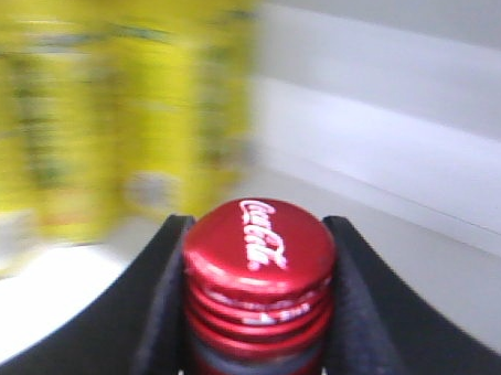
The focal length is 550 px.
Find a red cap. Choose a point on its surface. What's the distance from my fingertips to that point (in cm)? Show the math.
Where the fingertips would meet: pixel (261, 256), depth ~ 12.0 cm
Red cap: pixel (260, 255), depth ~ 7.9 cm
Forward = object depth - fingertip depth = 7.9 - 12.0 = -4.1 cm
Right of the fingertips ~ 0.0 cm
Down from the fingertips ~ -1.1 cm
Distance = sqrt(forward**2 + right**2 + down**2) = sqrt((-4.1)**2 + 0.0**2 + (-1.1)**2) = 4.2 cm
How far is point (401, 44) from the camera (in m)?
0.408
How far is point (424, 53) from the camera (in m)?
0.402
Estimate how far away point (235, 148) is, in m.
0.436
